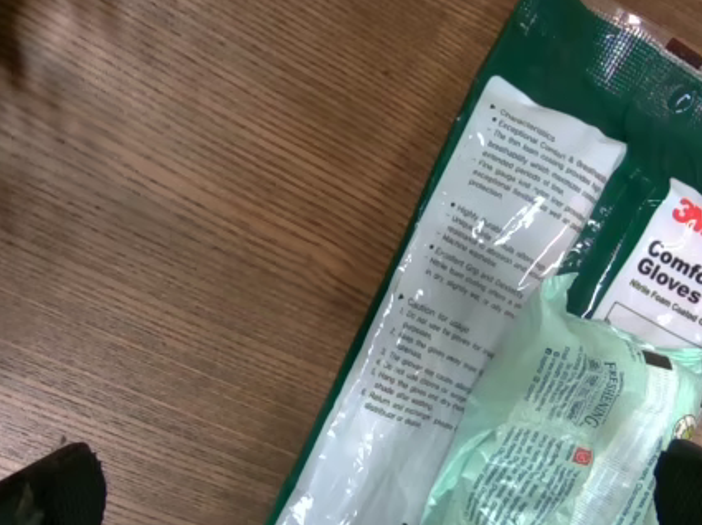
(1) What left-right shift would put the TCP in line with the smaller pale packet, in cm?
Solution: right by 5.8
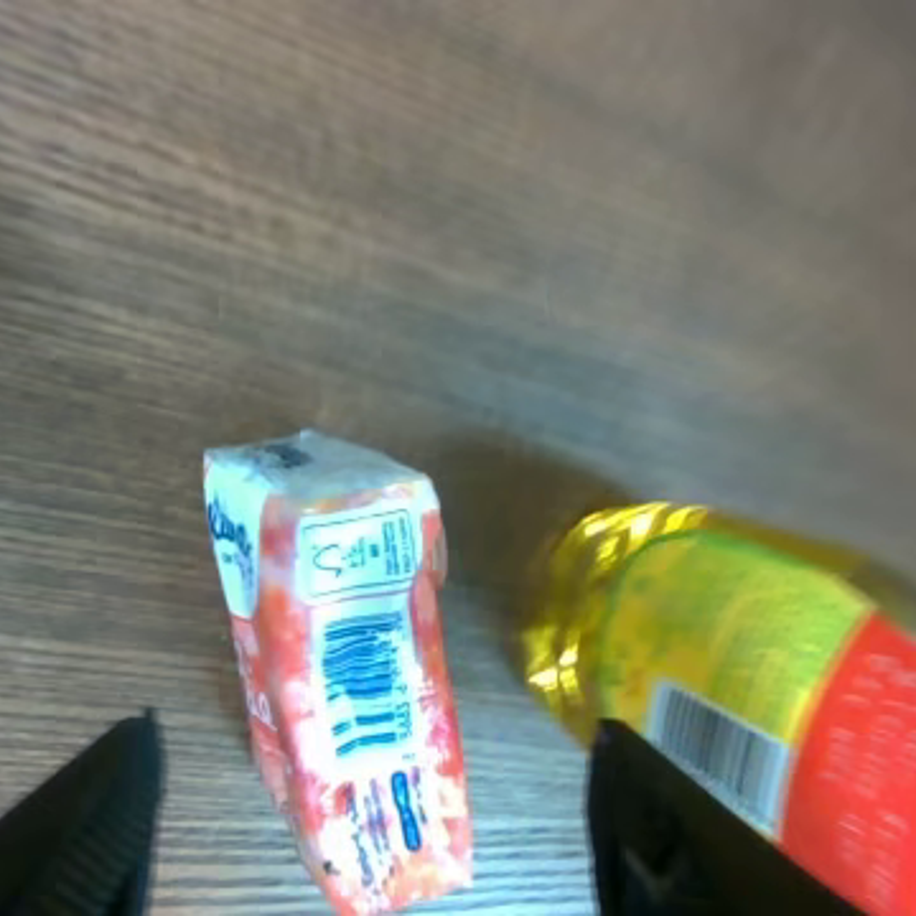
(2) What left-right shift would put the TCP in line with the package at [321, 510], in cm?
Solution: left by 0.7
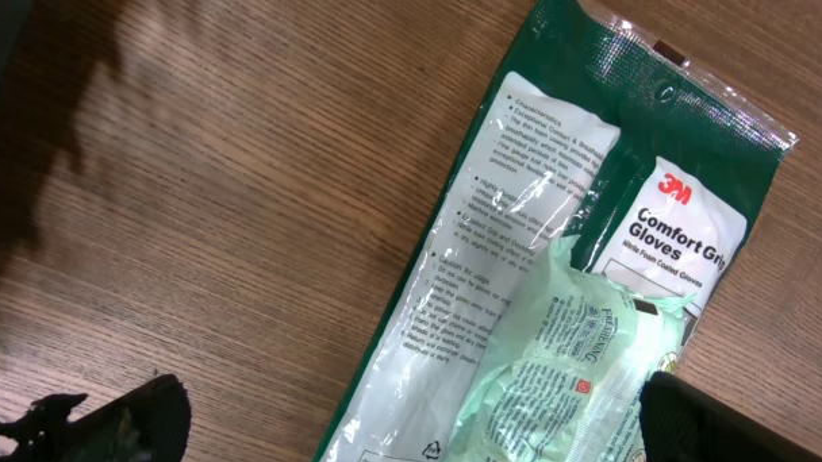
(3) What left-right shift would put the TCP in line with the smaller pale packet, in cm?
Solution: right by 5.7
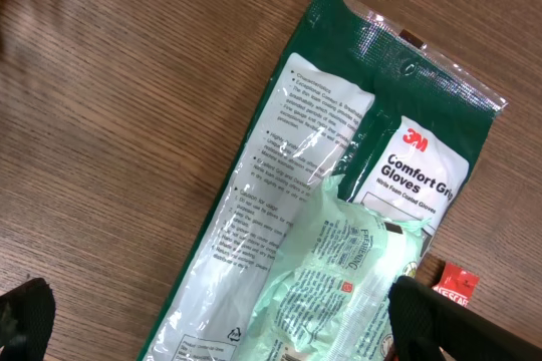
(4) What left-right shift would put the TCP in line with the pale green sachet, in cm?
Solution: right by 5.8
